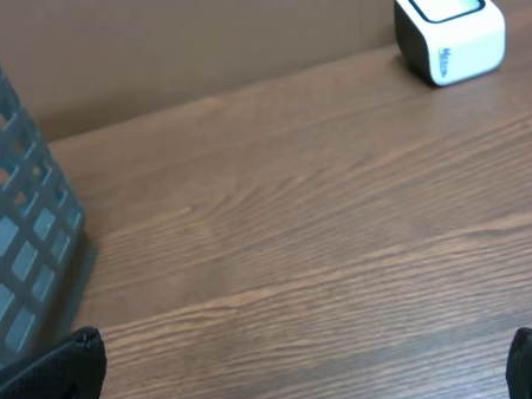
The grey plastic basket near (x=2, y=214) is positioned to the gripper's left.
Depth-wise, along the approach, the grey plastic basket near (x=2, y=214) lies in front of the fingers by 14 centimetres.
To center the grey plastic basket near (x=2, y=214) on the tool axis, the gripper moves 18 centimetres left and 3 centimetres down.
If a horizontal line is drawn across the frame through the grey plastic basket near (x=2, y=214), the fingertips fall below it.
